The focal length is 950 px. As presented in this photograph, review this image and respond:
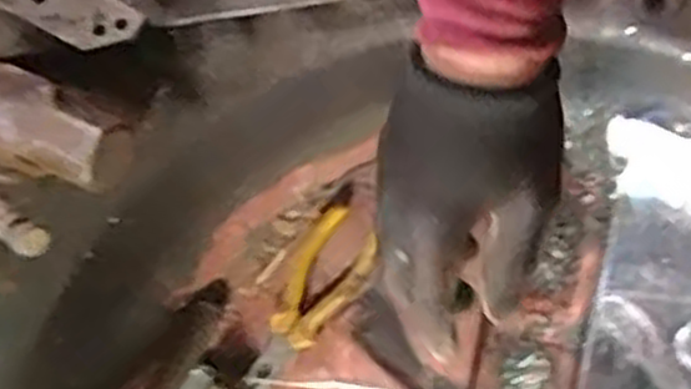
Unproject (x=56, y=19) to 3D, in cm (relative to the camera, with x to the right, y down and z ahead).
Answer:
(-18.4, -11.3, 64.4)

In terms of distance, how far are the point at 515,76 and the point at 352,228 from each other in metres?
0.338

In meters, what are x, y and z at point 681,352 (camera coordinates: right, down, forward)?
(0.242, 0.114, 0.665)

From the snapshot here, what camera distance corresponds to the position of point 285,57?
0.654 m

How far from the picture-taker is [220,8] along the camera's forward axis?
2.131ft

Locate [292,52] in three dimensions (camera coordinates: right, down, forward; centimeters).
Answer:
(-3.5, -9.6, 65.4)

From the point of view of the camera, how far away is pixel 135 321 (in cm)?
70.8

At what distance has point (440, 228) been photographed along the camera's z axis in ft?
1.432

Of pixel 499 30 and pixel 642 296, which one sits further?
pixel 642 296

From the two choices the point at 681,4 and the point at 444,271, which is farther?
the point at 681,4

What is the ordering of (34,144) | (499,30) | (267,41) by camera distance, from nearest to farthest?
(499,30) < (34,144) < (267,41)

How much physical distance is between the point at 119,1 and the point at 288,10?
0.352ft

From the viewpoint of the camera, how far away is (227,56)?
2.145 ft

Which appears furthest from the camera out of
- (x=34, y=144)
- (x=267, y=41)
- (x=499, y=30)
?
(x=267, y=41)

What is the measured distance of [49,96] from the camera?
0.605 m

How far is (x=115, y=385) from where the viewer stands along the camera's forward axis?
69.6 centimetres

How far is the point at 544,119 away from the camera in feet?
1.399

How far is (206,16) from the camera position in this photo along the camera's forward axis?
25.62 inches

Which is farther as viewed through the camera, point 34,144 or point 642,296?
point 642,296

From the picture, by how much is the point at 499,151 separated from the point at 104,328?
0.365 m

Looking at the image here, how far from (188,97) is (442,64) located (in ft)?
0.864

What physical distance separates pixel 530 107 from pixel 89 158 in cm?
28.7

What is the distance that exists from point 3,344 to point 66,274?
5.7 centimetres
